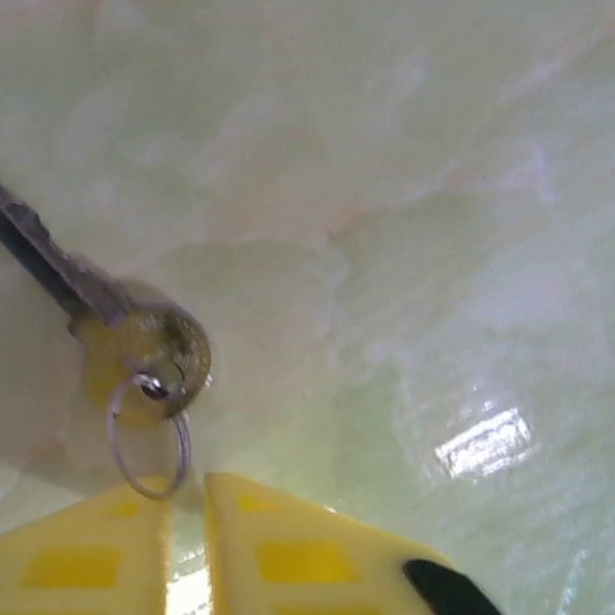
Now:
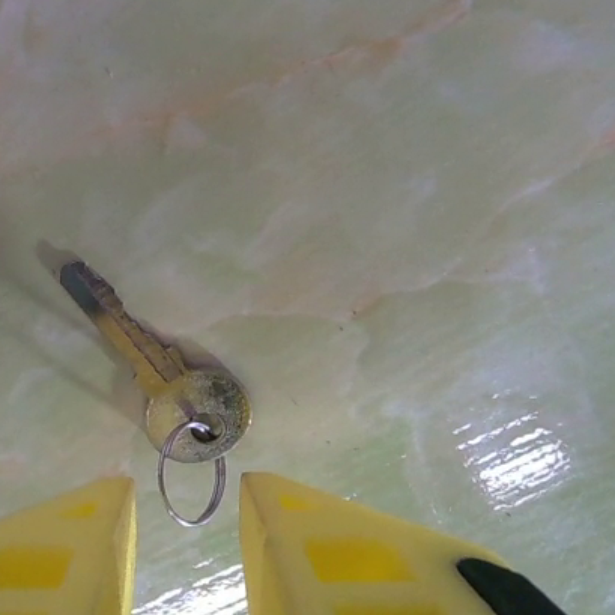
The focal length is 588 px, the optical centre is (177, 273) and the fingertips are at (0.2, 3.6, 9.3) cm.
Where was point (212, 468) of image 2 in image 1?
[171, 429]
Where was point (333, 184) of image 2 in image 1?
[300, 73]
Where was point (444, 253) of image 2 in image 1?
[435, 157]
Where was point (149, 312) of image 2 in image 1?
[83, 242]
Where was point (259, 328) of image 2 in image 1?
[217, 258]
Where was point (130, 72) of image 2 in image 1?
out of view
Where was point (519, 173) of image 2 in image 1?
[523, 54]
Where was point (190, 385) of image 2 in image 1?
[137, 329]
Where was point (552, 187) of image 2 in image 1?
[562, 71]
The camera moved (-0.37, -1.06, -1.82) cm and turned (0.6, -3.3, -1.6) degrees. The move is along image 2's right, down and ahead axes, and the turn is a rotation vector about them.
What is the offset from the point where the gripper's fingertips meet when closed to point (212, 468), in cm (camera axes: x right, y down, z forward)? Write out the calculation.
In image 1: (171, 429)
Lens distortion: small
Without the rotation = (171, 429) rotated by (-0.6, 3.3, 1.6) degrees = (200, 436)
Parallax in y = 436 - 468 = -32 px
Pixels from centre = 436 - 273 = 163 px
Depth = (focal length * move down - pixels from centre * move ahead) / parallax = (588 * (-1.06) - 163 * (-1.82)) / (-32) = (-623.28 - (-296.66)) / (-32) = -326.62 / (-32) = 10.2 cm
Right of the camera = (x - centre x) * depth / focal length = (212 - 177) * 10.2 / 588 = 0.6 cm
Down from the camera = (y - centre y) * depth / focal length = (468 - 273) * 10.2 / 588 = 3.4 cm
From the fingertips = (right, down, depth) - fingertips = (0.6, 3.4, 10.2) - (0.2, 3.6, 9.3) = (0.4, -0.2, 0.9) cm
Between the fingers? maybe
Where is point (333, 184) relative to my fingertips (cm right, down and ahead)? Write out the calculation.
In image 1: (300, 73)
Lens distortion: small
Without the rotation = (300, 73) rotated by (-0.6, 3.3, 1.6) degrees = (341, 81)
Parallax in y = 81 - 184 = -103 px
Pixels from centre = 81 - 273 = -192 px
Depth = (focal length * move down - pixels from centre * move ahead) / parallax = (588 * (-1.06) - (-192) * (-1.82)) / (-103) = (-623.28 - 349.44) / (-103) = -972.72 / (-103) = 9.4 cm
Right of the camera = (x - centre x) * depth / focal length = (333 - 177) * 9.4 / 588 = 2.5 cm
Down from the camera = (y - centre y) * depth / focal length = (184 - 273) * 9.4 / 588 = -1.4 cm
From the fingertips = (right, down, depth) - fingertips = (2.5, -1.4, 9.4) - (0.2, 3.6, 9.3) = (2.3, -5.0, 0.1) cm
Between the fingers? no
